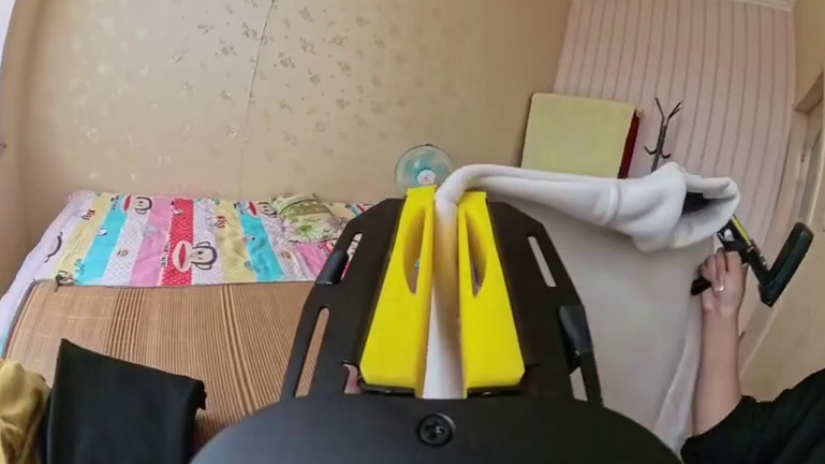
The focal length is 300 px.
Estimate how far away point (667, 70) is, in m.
2.555
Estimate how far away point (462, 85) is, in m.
2.561
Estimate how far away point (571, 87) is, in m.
3.298
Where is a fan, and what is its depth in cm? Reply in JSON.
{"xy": [425, 163], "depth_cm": 211.3}
